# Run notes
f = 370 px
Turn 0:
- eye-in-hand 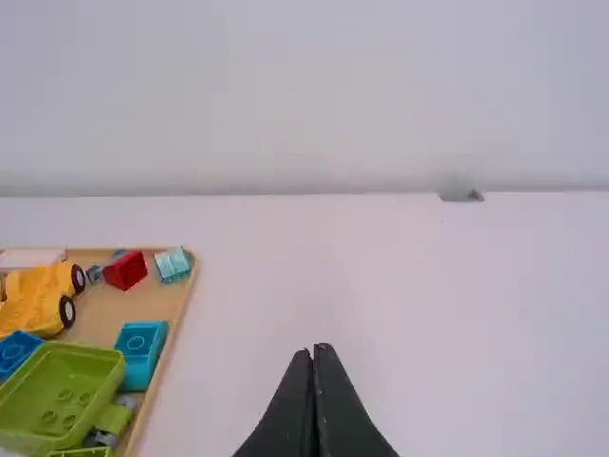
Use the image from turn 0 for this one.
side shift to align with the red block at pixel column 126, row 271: 19.0 cm to the left.
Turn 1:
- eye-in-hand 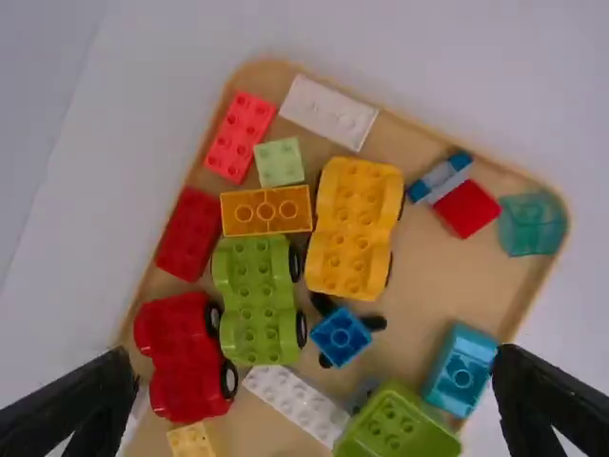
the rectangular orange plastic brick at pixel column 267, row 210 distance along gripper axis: 17.4 cm.
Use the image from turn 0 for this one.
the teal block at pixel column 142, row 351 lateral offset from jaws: 13.6 cm to the left.
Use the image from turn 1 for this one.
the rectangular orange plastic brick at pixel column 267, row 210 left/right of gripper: Left.
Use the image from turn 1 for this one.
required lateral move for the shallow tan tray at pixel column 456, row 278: Right.
